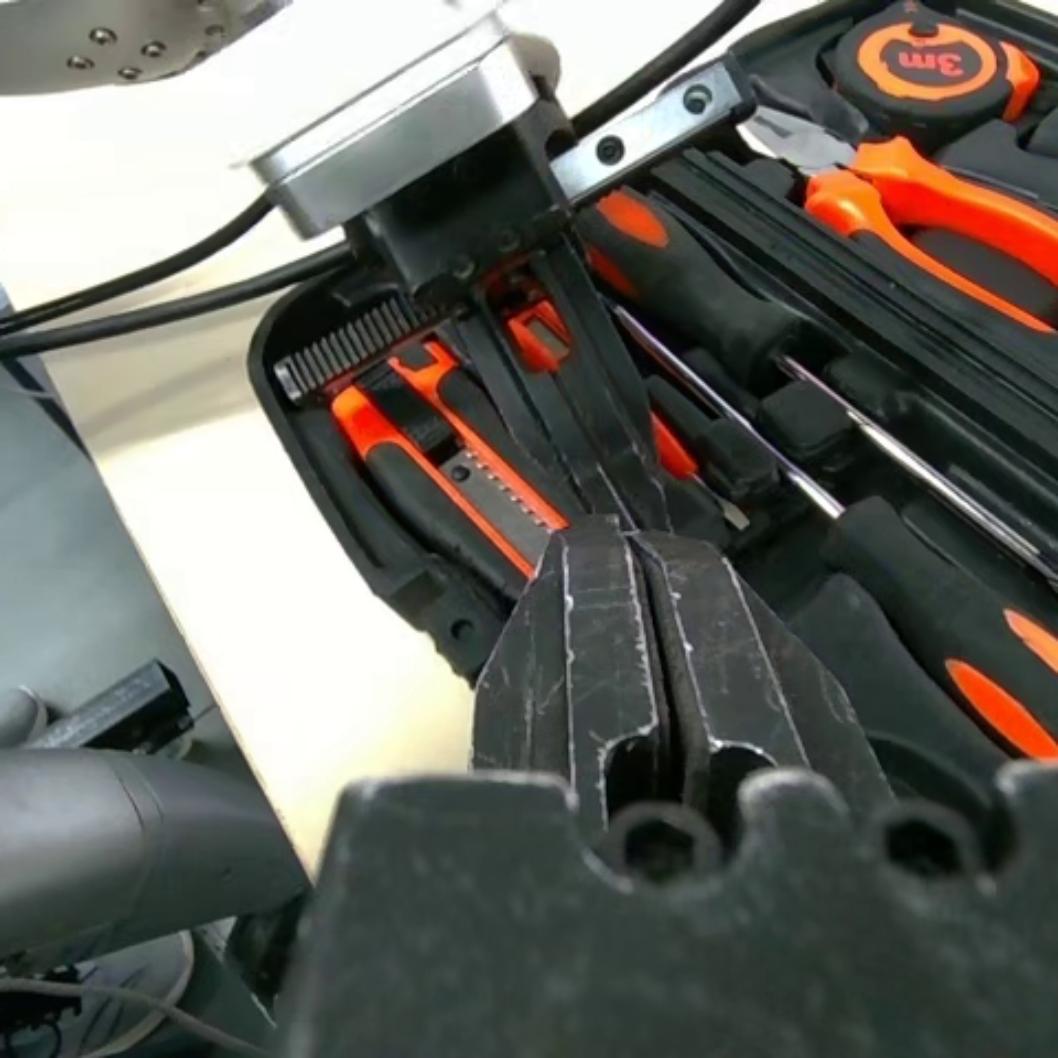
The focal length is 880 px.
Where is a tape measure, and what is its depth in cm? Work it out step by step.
Location: (929, 78)
Endpoints: (840, 41), (1013, 118)
Apparent size = sqrt((1013 - 840)^2 + (118 - 41)^2) = 189 px
True size ≈ 6.3 cm
Distance = focal length * true size / apparent size = 880 * 6.3 / 189 = 29.3 cm
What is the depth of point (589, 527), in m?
0.091
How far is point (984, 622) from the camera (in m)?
0.188
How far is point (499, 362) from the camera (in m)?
0.193
